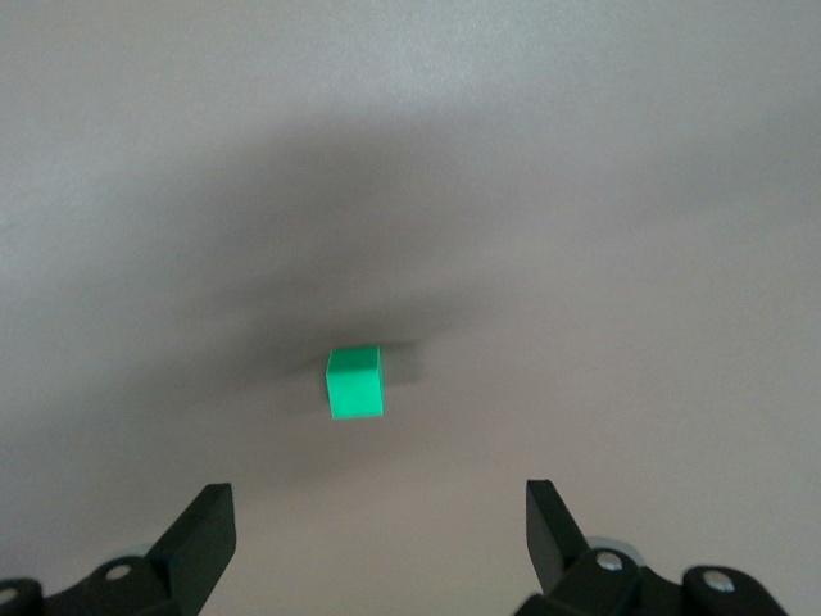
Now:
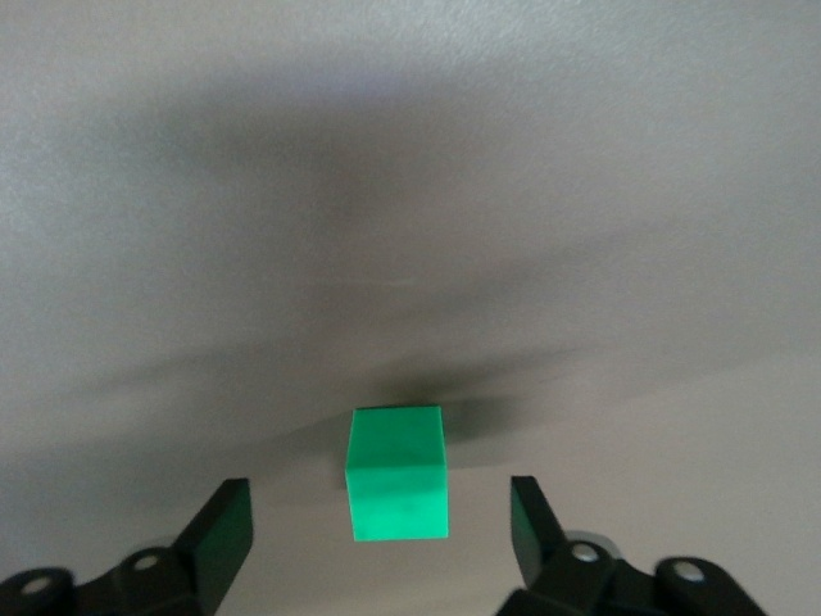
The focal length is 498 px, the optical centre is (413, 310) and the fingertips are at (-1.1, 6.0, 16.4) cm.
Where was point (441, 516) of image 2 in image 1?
[379, 396]
